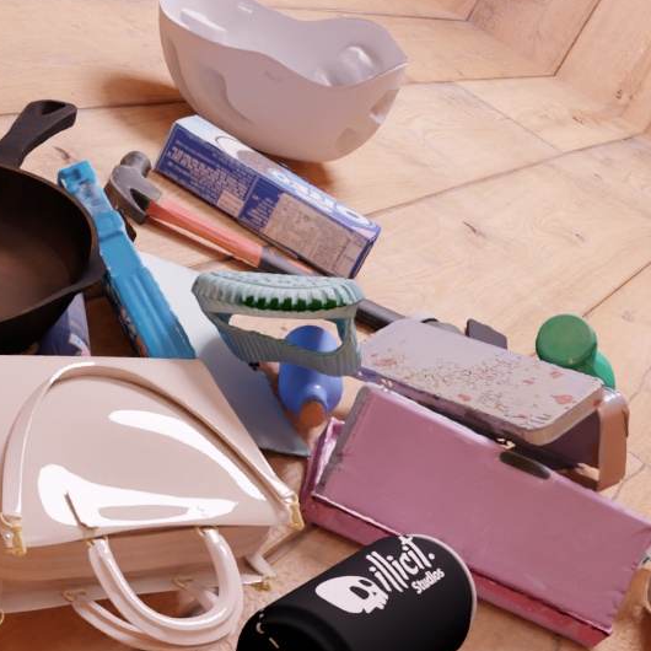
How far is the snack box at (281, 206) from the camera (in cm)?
111.0
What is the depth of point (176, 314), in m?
0.80
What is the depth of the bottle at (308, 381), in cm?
83.8
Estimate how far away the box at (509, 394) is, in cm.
84.8
